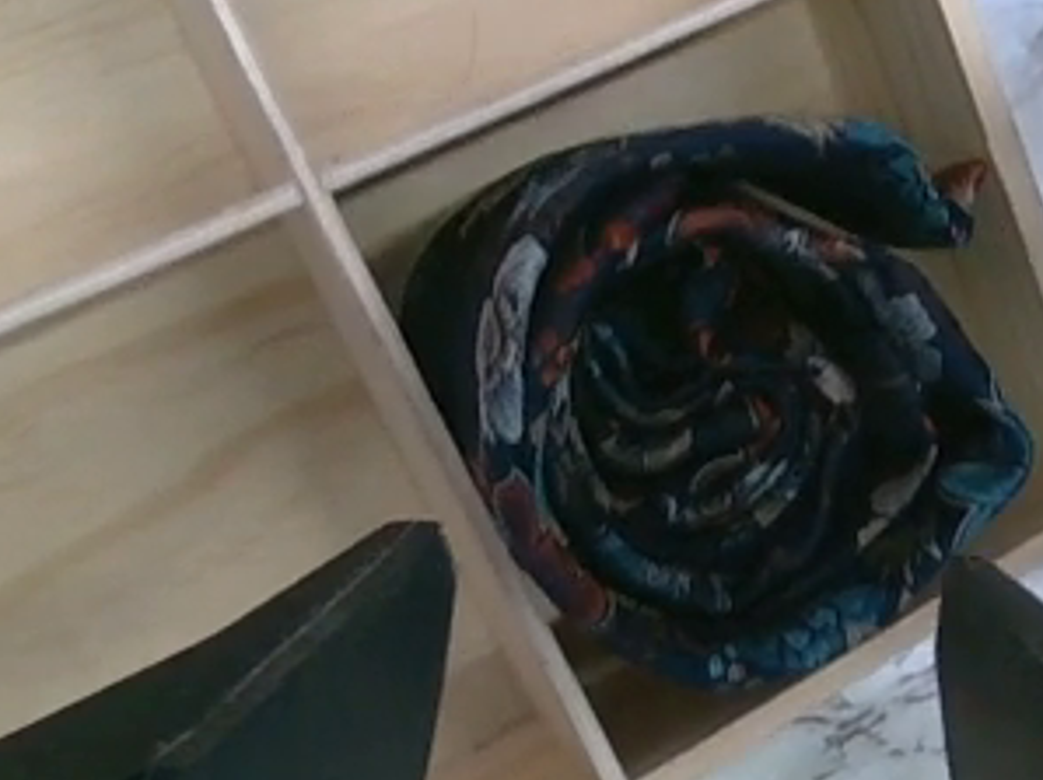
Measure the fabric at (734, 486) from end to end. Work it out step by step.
Actual span ≈ 8.4 cm
Endpoints: (672, 132), (769, 680)
Span in the image = √((769 − 672)² + (680 − 132)²) = 557 px
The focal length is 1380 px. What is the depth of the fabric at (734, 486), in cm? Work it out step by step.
Depth = focal length × actual span ÷ span in the image = 1380 × 8.4 ÷ 557 = 20.8 cm
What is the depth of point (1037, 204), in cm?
24.4
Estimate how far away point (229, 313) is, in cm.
23.7
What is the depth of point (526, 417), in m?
0.20
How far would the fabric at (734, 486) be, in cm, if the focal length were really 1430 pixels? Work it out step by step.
Depth = focal length × actual span ÷ span in the image = 1430 × 8.4 ÷ 557 = 21.6 cm
